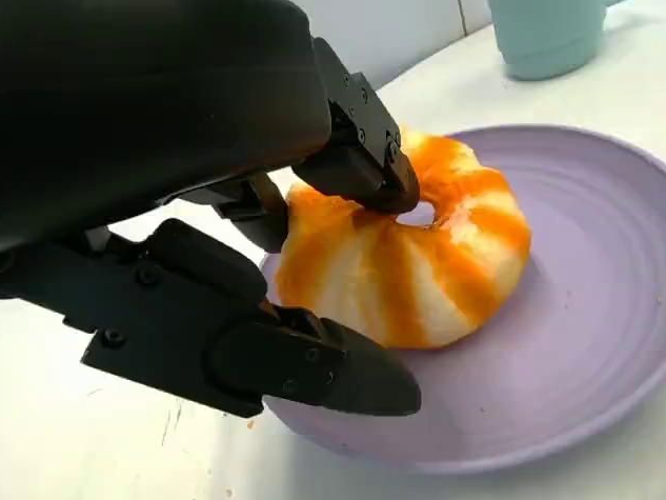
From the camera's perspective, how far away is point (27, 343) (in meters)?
0.35

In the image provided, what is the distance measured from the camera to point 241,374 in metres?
0.09

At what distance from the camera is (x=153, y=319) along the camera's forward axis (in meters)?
0.08

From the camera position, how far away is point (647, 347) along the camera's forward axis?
0.444 feet

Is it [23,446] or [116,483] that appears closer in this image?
[116,483]

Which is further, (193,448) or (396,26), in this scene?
(396,26)

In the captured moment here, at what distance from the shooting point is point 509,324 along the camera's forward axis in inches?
6.75

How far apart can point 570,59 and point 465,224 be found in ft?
0.74

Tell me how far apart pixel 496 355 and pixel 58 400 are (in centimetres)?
27.4

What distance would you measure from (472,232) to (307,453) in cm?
11.1

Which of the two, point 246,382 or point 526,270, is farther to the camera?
point 526,270

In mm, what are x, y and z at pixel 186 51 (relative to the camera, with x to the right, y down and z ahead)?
(-22, -30, 62)

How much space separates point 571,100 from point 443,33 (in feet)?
0.68

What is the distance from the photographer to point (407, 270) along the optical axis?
15.4 cm

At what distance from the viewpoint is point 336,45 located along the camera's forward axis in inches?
16.57

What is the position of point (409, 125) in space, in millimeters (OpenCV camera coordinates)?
(65, -106, 351)

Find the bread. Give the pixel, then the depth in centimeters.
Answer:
(416, 261), 15.4 centimeters

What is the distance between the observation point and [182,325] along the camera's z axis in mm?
83
